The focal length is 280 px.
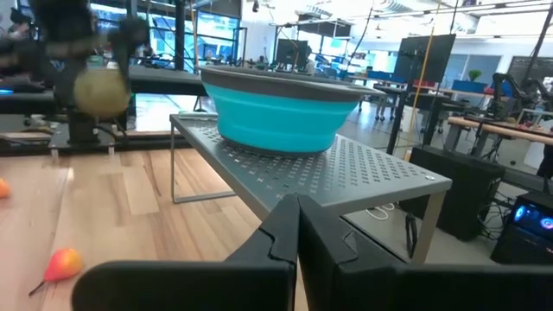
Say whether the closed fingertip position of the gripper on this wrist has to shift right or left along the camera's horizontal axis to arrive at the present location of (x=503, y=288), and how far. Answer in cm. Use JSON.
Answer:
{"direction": "right", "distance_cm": 1.8}

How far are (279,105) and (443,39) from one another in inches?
108.13

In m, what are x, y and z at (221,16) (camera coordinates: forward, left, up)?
(4.266, 0.804, 2.155)

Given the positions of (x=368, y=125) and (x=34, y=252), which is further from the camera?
(x=368, y=125)

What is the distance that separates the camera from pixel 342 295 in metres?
0.055

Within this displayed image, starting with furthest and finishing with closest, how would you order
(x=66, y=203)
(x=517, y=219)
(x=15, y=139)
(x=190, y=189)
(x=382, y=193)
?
(x=517, y=219)
(x=15, y=139)
(x=190, y=189)
(x=66, y=203)
(x=382, y=193)

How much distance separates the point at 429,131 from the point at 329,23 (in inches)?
106.32

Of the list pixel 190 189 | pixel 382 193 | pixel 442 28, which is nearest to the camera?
pixel 382 193

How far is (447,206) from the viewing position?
209.6 centimetres

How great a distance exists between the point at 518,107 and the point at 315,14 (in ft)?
10.265

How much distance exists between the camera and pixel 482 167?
6.456ft

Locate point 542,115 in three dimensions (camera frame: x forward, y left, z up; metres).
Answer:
(2.077, -2.006, 0.317)

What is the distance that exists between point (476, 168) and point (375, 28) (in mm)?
3309

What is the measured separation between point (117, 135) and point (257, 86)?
60.6 cm

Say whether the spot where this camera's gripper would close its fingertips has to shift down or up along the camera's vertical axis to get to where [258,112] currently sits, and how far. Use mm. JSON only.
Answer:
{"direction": "up", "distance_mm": 60}

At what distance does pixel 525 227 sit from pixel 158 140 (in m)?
2.153

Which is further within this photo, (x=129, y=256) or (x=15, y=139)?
(x=15, y=139)

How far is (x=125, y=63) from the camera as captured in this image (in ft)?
1.175

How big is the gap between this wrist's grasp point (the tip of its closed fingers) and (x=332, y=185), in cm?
15.1

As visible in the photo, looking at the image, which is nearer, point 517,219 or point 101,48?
point 101,48

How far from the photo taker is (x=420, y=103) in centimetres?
271.3

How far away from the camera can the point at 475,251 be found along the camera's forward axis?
73.89 inches

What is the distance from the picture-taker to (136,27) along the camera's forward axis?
37.1cm

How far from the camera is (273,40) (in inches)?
178.17

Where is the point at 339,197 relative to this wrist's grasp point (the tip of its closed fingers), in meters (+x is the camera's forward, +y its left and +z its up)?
(0.123, -0.043, -0.014)

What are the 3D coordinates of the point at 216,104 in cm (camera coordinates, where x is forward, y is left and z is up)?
(29.2, 6.0, 5.5)

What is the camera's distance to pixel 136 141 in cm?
70.9
